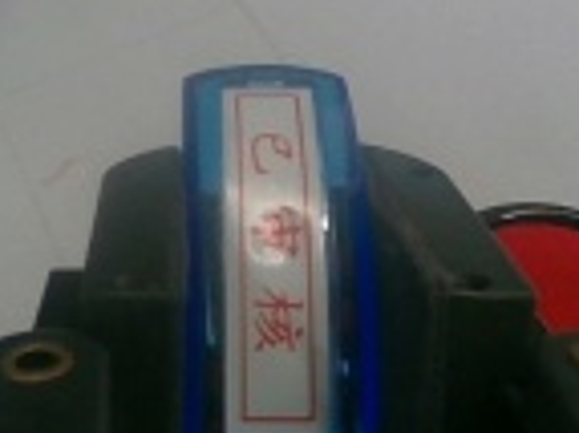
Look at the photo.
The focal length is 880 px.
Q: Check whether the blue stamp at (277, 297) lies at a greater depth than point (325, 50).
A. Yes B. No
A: B
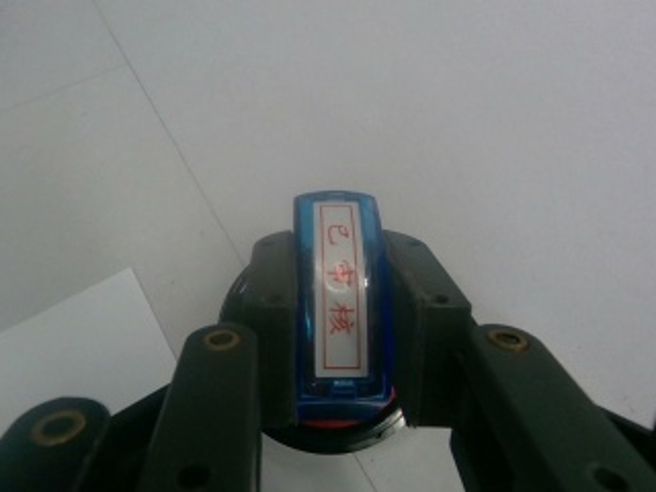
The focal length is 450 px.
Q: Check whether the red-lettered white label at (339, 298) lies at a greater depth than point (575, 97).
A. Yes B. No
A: B
